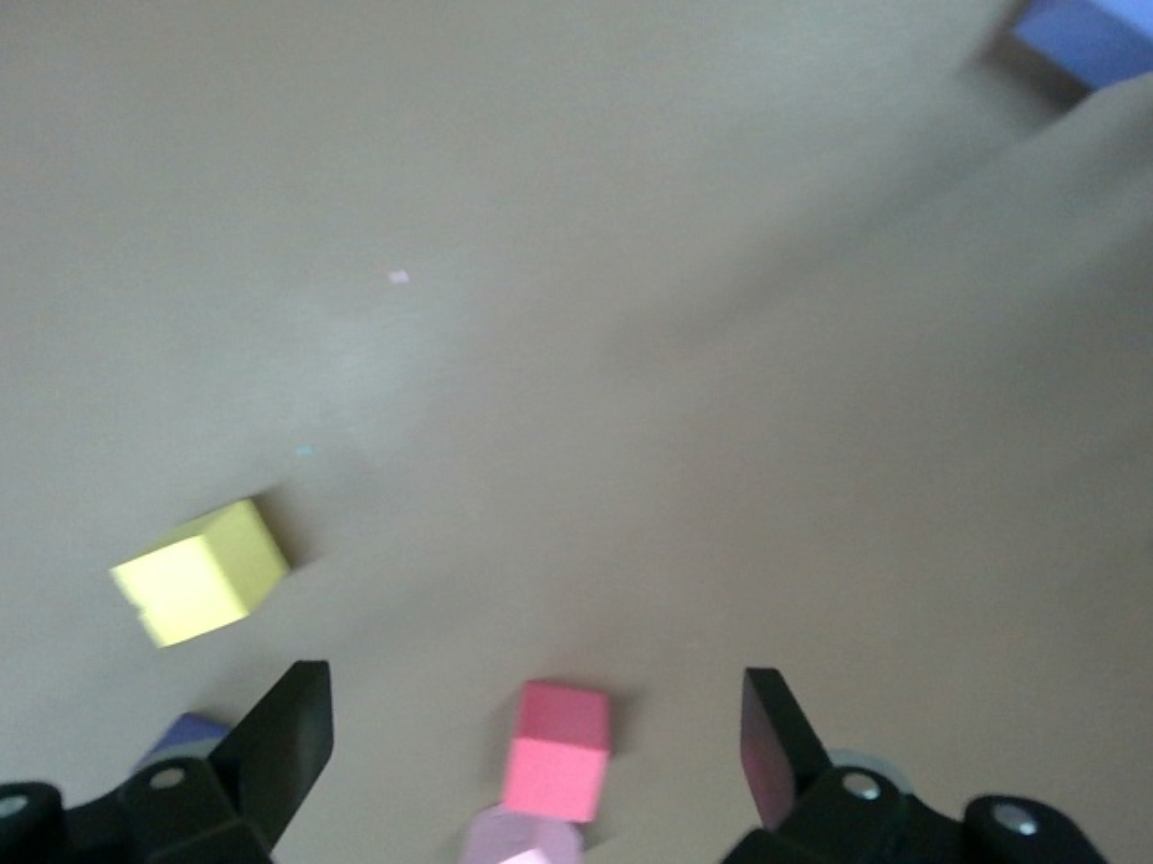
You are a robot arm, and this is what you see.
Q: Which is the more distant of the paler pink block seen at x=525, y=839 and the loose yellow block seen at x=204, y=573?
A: The paler pink block
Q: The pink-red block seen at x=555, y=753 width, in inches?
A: 2.5 inches
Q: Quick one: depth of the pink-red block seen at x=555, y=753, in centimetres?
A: 45.1 centimetres
